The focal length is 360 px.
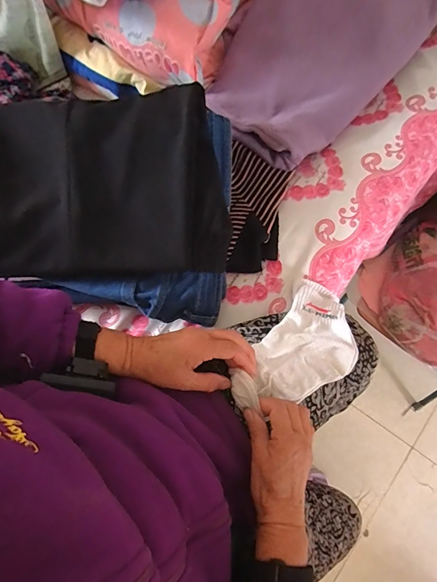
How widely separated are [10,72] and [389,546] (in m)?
1.448

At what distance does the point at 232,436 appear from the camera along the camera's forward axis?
401mm

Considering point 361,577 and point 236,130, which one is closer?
point 236,130

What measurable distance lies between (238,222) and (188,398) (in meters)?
0.300

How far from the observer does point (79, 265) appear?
48.3cm

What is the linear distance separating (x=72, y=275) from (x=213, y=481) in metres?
0.319

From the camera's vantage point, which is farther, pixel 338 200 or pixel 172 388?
pixel 338 200

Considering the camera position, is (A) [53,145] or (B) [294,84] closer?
(A) [53,145]

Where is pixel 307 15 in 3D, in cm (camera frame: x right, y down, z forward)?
(15.0, -44.4, 63.0)

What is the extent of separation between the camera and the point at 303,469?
346 mm

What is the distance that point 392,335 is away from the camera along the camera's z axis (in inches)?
29.64

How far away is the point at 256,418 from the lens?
387 mm

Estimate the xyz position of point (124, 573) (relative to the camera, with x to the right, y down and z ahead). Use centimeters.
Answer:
(-4.8, 14.7, 17.3)

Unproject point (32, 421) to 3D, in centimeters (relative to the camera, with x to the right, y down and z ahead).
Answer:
(-11.7, 8.4, 22.6)

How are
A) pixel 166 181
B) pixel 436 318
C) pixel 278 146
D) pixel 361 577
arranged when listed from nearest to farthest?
pixel 166 181 → pixel 278 146 → pixel 436 318 → pixel 361 577

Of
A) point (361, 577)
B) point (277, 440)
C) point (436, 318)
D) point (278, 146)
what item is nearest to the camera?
point (277, 440)

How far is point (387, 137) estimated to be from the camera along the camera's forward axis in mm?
625

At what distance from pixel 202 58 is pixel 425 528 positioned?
1.334 meters

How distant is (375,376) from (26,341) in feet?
3.656

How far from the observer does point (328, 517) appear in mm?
527

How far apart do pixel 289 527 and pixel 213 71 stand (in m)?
0.699

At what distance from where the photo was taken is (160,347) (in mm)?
382

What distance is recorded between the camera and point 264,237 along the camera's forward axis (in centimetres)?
56.6
